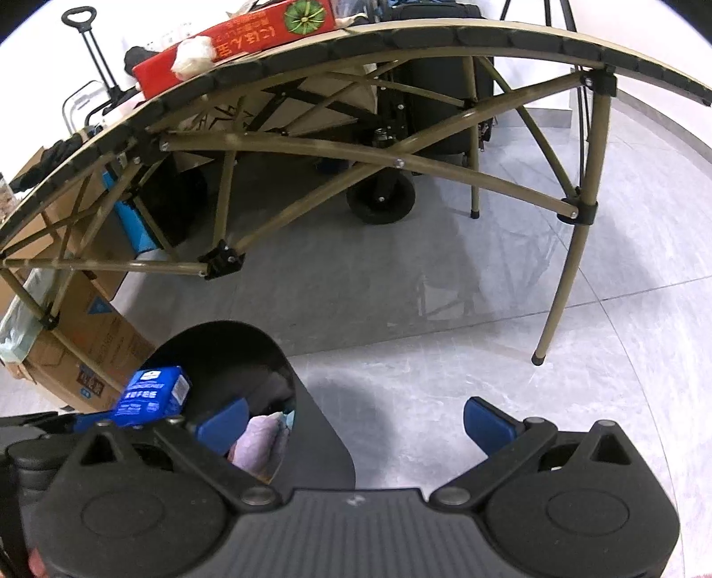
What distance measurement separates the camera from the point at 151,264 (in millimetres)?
317

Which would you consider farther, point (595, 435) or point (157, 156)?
point (157, 156)

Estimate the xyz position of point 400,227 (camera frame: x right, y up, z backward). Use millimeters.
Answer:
(106, 231, -803)

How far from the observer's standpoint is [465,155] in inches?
35.60

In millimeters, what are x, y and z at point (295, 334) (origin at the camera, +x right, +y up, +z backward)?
(-126, -29, -663)

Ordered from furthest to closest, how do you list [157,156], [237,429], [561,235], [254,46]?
1. [561,235]
2. [254,46]
3. [157,156]
4. [237,429]

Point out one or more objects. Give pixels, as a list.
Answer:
- worktop (445,38)

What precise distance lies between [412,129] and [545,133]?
0.83 m

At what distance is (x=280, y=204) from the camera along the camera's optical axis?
996 mm

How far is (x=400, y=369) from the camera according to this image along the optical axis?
569 millimetres

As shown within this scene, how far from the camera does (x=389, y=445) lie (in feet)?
1.61

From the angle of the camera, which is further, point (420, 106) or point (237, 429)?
point (420, 106)

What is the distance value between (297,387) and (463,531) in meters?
0.23

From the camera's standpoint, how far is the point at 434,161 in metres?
0.25

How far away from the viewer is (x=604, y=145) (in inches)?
8.56

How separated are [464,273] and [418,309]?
5.40 inches

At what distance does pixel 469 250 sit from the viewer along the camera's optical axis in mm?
712

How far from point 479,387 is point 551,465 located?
18.42 inches
